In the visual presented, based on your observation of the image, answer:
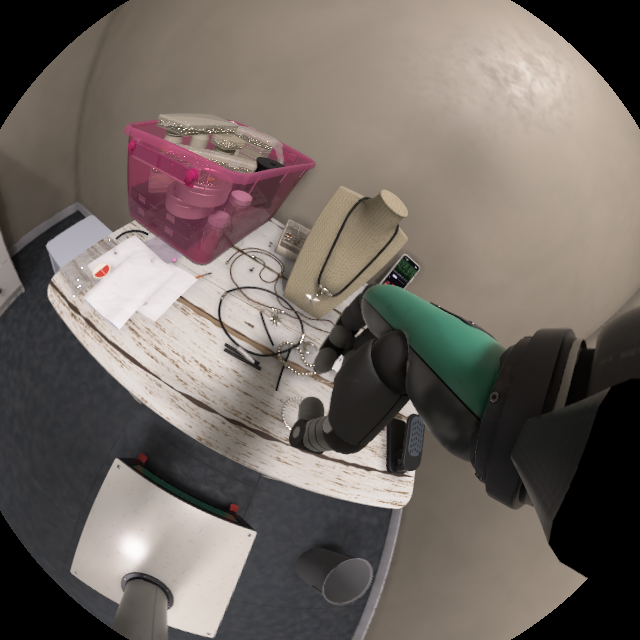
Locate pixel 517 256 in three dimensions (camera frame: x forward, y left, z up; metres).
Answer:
(0.490, -0.617, 0.198)

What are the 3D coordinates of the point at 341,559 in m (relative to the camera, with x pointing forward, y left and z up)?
(0.504, -0.082, -0.918)

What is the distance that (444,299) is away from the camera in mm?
678

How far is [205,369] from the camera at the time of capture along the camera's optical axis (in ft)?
0.968

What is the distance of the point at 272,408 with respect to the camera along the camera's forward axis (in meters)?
0.319

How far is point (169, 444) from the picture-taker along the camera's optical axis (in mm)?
663

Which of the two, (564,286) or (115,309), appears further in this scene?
(564,286)

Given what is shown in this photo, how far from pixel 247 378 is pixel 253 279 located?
0.212 metres

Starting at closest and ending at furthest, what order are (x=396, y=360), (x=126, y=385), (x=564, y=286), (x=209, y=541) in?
(x=396, y=360)
(x=126, y=385)
(x=209, y=541)
(x=564, y=286)

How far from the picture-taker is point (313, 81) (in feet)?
1.134

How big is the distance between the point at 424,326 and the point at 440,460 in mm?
1342

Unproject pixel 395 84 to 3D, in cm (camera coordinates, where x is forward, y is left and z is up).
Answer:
(30.8, -18.5, 57.8)

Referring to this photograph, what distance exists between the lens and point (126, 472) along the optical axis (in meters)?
0.344

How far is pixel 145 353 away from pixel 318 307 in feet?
1.088

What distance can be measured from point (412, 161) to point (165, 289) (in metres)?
0.624

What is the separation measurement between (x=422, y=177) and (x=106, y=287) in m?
0.726

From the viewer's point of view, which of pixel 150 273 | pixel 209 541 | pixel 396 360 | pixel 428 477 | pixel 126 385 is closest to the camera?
pixel 396 360

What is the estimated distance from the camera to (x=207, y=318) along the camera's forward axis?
34.1cm

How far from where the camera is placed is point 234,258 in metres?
0.447

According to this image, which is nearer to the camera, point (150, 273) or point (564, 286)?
point (150, 273)

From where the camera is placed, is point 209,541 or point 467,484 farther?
point 467,484

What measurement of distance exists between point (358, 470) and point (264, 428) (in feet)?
0.599

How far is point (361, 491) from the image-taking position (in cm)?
30.2
